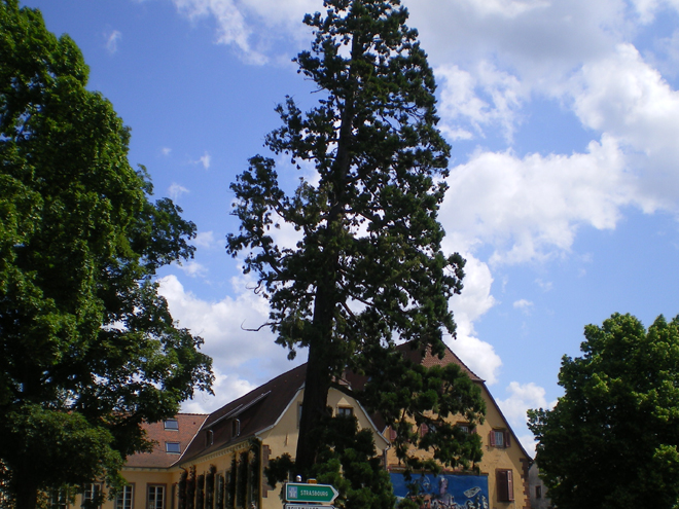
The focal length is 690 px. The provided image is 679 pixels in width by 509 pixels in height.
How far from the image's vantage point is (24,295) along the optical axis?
660 inches

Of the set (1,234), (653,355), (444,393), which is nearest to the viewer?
(1,234)

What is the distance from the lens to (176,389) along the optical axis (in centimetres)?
2348

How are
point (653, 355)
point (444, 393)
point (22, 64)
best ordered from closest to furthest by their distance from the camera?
1. point (22, 64)
2. point (444, 393)
3. point (653, 355)

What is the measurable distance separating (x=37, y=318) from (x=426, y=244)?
470 inches

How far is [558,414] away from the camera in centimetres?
3160

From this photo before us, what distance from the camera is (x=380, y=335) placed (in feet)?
71.6

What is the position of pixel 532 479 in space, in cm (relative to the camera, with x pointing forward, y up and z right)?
(6581, -2126, 1820)

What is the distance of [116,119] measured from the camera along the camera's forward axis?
1933 centimetres

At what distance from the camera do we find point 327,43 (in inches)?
953

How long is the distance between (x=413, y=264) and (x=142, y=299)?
923cm

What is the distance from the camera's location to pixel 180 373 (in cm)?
2357

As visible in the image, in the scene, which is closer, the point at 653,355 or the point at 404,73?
the point at 404,73

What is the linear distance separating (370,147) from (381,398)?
27.4 ft

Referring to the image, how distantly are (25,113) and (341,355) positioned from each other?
37.0 feet

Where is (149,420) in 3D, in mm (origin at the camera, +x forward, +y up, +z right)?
(23480, -5625, -6450)

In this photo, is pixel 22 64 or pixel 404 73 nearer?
pixel 22 64

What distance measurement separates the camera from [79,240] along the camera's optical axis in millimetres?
18110

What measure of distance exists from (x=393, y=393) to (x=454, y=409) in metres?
2.09

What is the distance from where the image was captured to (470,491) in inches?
1472

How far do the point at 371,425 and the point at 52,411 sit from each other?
62.5 feet

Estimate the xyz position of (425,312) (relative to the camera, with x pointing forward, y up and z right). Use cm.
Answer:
(2145, -178, 265)

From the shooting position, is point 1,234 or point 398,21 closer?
point 1,234
